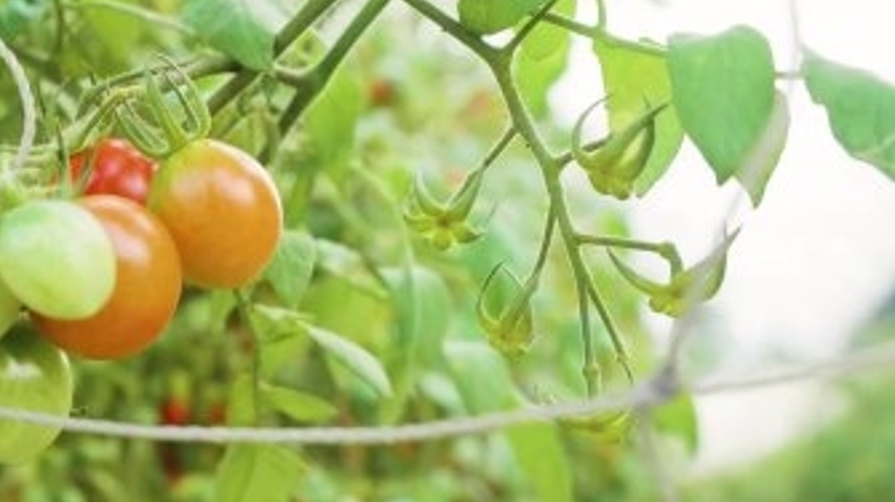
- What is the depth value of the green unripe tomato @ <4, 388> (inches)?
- 15.6 in
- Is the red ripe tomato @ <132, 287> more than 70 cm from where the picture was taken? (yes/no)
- No
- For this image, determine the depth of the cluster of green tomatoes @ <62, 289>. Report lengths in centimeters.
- 36.9 cm
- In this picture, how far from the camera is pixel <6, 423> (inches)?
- 15.4 in
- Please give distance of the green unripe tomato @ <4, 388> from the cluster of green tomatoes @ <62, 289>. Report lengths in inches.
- 1.5 in
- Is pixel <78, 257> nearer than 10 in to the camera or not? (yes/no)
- No
